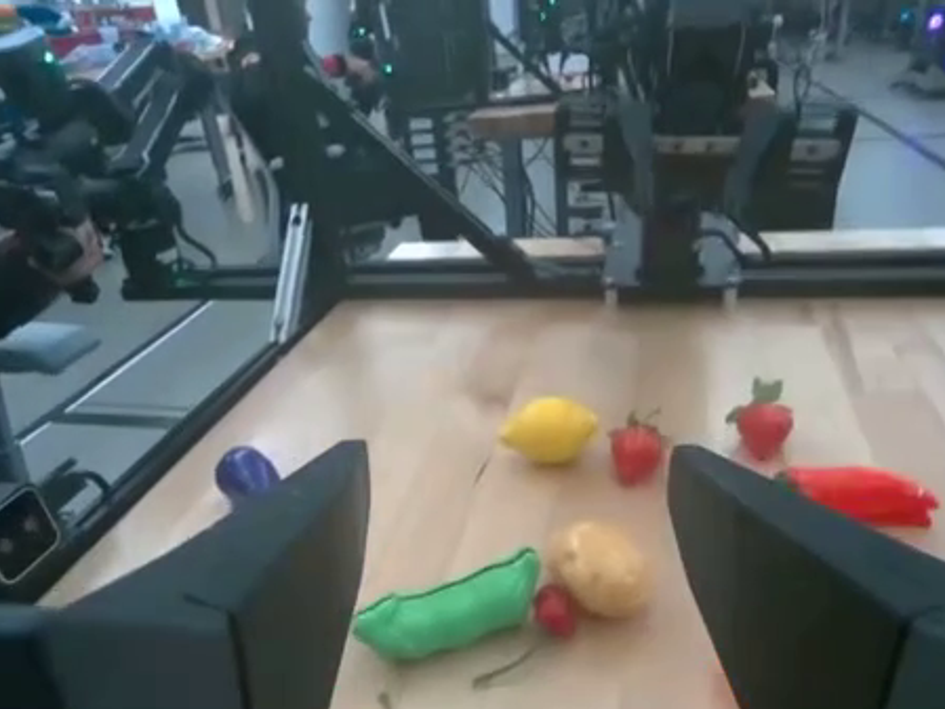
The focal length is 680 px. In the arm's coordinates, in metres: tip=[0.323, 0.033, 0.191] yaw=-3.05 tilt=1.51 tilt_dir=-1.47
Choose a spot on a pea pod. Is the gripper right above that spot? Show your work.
Pea pod: pixel (419, 623)
Where the gripper would land: below the image
Offset right in the image ≈ -0.046 m
Offset up in the image ≈ 0.148 m
Image right, in the arm's axes = (cos(yaw), sin(yaw)) = (cos(-3.05), sin(-3.05)) = (-0.996, -0.091)
Image up, in the arm's axes = (-sin(yaw), cos(yaw)) = (0.091, -0.996)
Move = offset right · image right + offset up · image up = -0.046 · (-0.996, -0.091) + 0.148 · (0.091, -0.996) = (0.059, -0.143) m
Goal = tip + move = (0.323, 0.033) + (0.059, -0.143) = (0.382, -0.110) m
Length of the move = √(0.059² + (-0.143)²) = 0.155 m
Lined up (within 0.02 m)? 0.155 ≥ 0.02, so no
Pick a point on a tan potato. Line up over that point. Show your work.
Tan potato: pixel (596, 560)
Where the gripper would land: below the image
Offset right in the image ≈ 0.040 m
Offset up in the image ≈ 0.168 m
Image right, in the arm's axes = (cos(yaw), sin(yaw)) = (cos(-3.05), sin(-3.05)) = (-0.996, -0.091)
Image up, in the arm's axes = (-sin(yaw), cos(yaw)) = (0.091, -0.996)
Move = offset right · image right + offset up · image up = 0.040 · (-0.996, -0.091) + 0.168 · (0.091, -0.996) = (-0.025, -0.171) m
Goal = tip + move = (0.323, 0.033) + (-0.025, -0.171) = (0.298, -0.138) m
Length of the move = √((-0.025)² + (-0.171)²) = 0.173 m
Lined up to begin with (within 0.02 m)? 0.173 ≥ 0.02, so no
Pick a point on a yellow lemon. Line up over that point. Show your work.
Yellow lemon: pixel (550, 430)
Where the gripper would land: below the image
Offset right in the image ≈ 0.032 m
Offset up in the image ≈ 0.288 m
Image right, in the arm's axes = (cos(yaw), sin(yaw)) = (cos(-3.05), sin(-3.05)) = (-0.996, -0.091)
Image up, in the arm's axes = (-sin(yaw), cos(yaw)) = (0.091, -0.996)
Move = offset right · image right + offset up · image up = 0.032 · (-0.996, -0.091) + 0.288 · (0.091, -0.996) = (-0.006, -0.290) m
Goal = tip + move = (0.323, 0.033) + (-0.006, -0.290) = (0.317, -0.257) m
Length of the move = √((-0.006)² + (-0.290)²) = 0.290 m
Lined up to begin with (within 0.02 m)? 0.290 ≥ 0.02, so no
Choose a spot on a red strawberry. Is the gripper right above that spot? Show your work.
Red strawberry: pixel (765, 421)
Where the gripper would land: below the image
Offset right in the image ≈ 0.166 m
Offset up in the image ≈ 0.285 m
Image right, in the arm's axes = (cos(yaw), sin(yaw)) = (cos(-3.05), sin(-3.05)) = (-0.996, -0.091)
Image up, in the arm's axes = (-sin(yaw), cos(yaw)) = (0.091, -0.996)
Move = offset right · image right + offset up · image up = 0.166 · (-0.996, -0.091) + 0.285 · (0.091, -0.996) = (-0.139, -0.299) m
Goal = tip + move = (0.323, 0.033) + (-0.139, -0.299) = (0.184, -0.266) m
Length of the move = √((-0.139)² + (-0.299)²) = 0.330 m
Lined up (within 0.02 m)? 0.330 ≥ 0.02, so no
